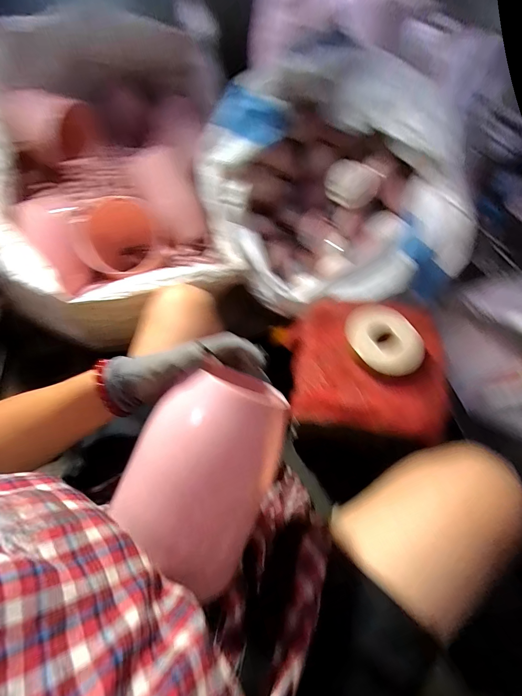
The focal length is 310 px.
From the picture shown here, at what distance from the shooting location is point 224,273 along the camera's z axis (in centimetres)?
58.2

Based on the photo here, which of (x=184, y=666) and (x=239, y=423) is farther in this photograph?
(x=239, y=423)

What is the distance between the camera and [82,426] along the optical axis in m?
0.35

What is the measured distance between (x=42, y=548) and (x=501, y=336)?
94.0 centimetres

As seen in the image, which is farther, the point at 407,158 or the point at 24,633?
the point at 407,158

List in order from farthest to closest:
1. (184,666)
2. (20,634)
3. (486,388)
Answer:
(486,388), (184,666), (20,634)

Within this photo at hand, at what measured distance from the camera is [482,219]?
3.706 feet

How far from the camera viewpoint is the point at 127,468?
30.4 cm

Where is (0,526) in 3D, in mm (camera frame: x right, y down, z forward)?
(-154, 106, 185)

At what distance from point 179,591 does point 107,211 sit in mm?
667

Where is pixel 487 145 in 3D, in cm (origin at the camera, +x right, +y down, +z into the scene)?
(84.8, -75.8, 116.8)

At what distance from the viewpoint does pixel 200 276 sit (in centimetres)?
57.0

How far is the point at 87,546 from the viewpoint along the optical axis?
20.5 cm

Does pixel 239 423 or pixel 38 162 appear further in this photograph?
pixel 38 162

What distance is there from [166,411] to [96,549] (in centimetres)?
11.7

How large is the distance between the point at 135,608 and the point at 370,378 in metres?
0.39

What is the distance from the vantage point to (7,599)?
0.15 m

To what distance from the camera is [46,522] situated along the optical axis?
0.20 m

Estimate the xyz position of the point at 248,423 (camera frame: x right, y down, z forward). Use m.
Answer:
(-0.011, 0.065, 0.267)

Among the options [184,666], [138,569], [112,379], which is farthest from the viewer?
[112,379]

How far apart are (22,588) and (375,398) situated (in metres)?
0.42

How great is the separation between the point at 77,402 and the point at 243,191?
17.85 inches

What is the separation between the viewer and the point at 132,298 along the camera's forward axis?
51.6 centimetres
